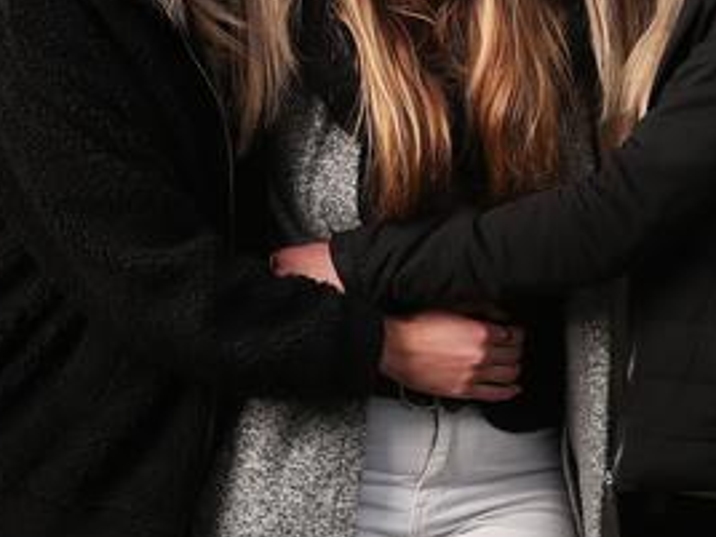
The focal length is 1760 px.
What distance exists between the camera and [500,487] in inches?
94.5

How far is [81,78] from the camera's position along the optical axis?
2166mm

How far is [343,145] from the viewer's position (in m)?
2.40

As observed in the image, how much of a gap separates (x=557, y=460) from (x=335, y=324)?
1.39ft

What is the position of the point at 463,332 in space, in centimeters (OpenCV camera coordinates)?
(14, 8, 228)

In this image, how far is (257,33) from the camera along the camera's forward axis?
2.39 metres

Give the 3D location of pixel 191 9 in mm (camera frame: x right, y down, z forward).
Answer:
(-223, -345, 2323)

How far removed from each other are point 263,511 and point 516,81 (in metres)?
0.66

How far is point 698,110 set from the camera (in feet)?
7.19

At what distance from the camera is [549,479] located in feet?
7.99

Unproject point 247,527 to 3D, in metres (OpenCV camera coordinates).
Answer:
(-0.14, 0.33, 2.30)

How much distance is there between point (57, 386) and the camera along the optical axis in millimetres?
2226

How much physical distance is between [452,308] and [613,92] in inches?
15.5

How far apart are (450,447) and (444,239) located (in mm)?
301

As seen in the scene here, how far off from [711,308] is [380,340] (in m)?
0.42

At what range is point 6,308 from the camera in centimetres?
223

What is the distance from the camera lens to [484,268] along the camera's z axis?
2.24 metres

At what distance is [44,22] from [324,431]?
63 centimetres
